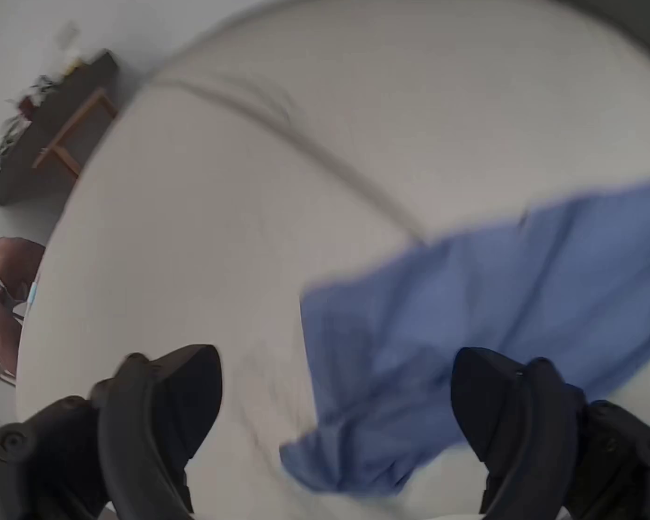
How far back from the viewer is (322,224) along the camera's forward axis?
23.8 centimetres

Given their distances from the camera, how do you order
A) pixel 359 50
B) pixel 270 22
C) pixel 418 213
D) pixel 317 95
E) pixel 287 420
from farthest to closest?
pixel 270 22 → pixel 359 50 → pixel 317 95 → pixel 418 213 → pixel 287 420

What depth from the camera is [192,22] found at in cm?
77.6

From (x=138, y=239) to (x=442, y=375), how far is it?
14.67 inches

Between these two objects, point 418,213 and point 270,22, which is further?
point 270,22

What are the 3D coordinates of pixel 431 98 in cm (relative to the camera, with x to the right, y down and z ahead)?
(13.8, -20.6, 28.2)

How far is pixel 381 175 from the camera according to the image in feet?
0.808

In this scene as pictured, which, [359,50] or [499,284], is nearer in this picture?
[499,284]

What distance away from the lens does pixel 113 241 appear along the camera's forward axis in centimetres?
32.0

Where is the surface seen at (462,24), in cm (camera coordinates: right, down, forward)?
(32.0, -54.2, 39.2)

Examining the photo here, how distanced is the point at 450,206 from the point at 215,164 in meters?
0.293

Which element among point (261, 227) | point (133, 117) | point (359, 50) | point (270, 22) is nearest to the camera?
point (261, 227)

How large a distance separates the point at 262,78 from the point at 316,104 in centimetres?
19.4

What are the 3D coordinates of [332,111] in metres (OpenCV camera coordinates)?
(0.009, -0.194, 0.312)

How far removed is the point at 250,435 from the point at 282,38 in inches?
31.84

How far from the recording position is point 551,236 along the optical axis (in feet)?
0.567

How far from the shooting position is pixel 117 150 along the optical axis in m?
0.491

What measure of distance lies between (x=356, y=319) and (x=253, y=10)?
1.332 meters

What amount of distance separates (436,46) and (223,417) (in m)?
0.612

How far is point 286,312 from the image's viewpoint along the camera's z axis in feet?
0.695

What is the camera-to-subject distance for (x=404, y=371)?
0.549 feet

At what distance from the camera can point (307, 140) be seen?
0.970 ft

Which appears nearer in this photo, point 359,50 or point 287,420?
point 287,420
